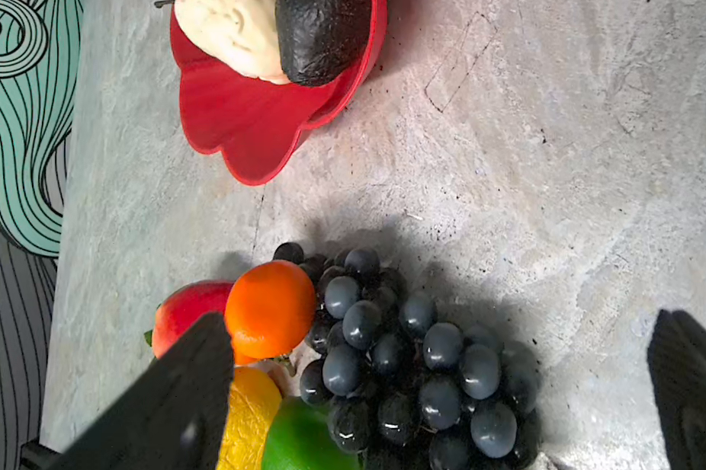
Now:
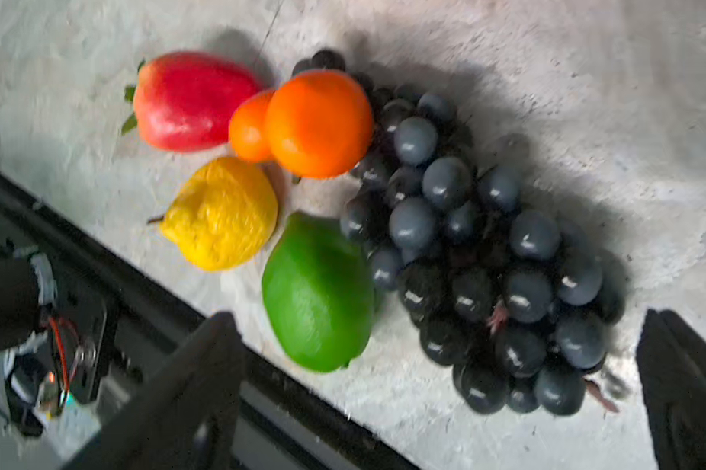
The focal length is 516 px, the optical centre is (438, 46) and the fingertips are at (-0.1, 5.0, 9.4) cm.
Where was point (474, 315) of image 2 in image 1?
[402, 438]
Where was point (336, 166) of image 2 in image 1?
[284, 341]
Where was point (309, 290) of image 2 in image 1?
[292, 467]
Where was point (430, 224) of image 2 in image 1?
[353, 365]
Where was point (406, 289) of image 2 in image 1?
[339, 430]
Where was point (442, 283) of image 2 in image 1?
[369, 417]
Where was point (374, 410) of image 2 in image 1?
out of view
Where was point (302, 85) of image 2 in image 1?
[246, 280]
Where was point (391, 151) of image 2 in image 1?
[327, 312]
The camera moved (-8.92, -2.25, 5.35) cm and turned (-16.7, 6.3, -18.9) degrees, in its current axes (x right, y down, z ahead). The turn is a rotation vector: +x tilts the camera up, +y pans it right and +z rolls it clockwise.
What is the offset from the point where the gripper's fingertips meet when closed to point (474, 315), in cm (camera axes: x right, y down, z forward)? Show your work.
Match in image 1: (402, 438)
Lens distortion: small
Corrected for the turn = (402, 438) rotated by (16.7, -6.3, 18.9) degrees = (267, 212)
Shift in x = 267 − 474 = -207 px
Pixels from centre = 267 − 438 = -171 px
Depth = (focal length × move right − pixels from centre × move ahead) / shift = (516 × (-8.92) − (-171) × 5.35) / (-207) = (-4602.72 − (-914.85)) / (-207) = -3687.87 / (-207) = 17.8 cm
Right of the camera ≈ 1.2 cm
Down from the camera ≈ 8.7 cm
From the fingertips = (right, down, depth) − fingertips = (1.2, 8.7, 17.8) − (-0.1, 5.0, 9.4) = (1.3, 3.7, 8.4) cm
Between the fingers? no
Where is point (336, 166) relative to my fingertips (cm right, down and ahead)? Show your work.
Match in image 1: (284, 341)
Lens distortion: small
Corrected for the turn = (284, 341) rotated by (16.7, -6.3, 18.9) degrees = (179, 108)
Shift in x = 179 − 336 = -157 px
Pixels from centre = 179 − 438 = -259 px
Depth = (focal length × move right − pixels from centre × move ahead) / shift = (516 × (-8.92) − (-259) × 5.35) / (-157) = (-4602.72 − (-1385.65)) / (-157) = -3217.07 / (-157) = 20.5 cm
Right of the camera ≈ -4.0 cm
Down from the camera ≈ 4.5 cm
From the fingertips = (right, down, depth) − fingertips = (-4.0, 4.5, 20.5) − (-0.1, 5.0, 9.4) = (-3.9, -0.5, 11.1) cm
Between the fingers? no
